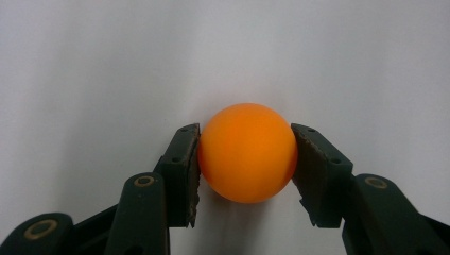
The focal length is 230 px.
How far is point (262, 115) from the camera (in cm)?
7.7
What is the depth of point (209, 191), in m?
0.117
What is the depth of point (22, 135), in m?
0.115
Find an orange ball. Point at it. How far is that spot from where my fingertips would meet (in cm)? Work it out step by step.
Where the fingertips would meet: pixel (244, 143), depth ≈ 11.4 cm
Orange ball: pixel (247, 146), depth ≈ 7.0 cm
Ahead = object depth - fingertip depth = 7.0 - 11.4 = -4.4 cm
Right of the fingertips ≈ -0.3 cm
Down from the fingertips ≈ -0.2 cm
Straight-line distance = √(ahead² + right² + down²) = √((-4.4)² + (-0.3)² + (-0.2)²) = 4.4 cm
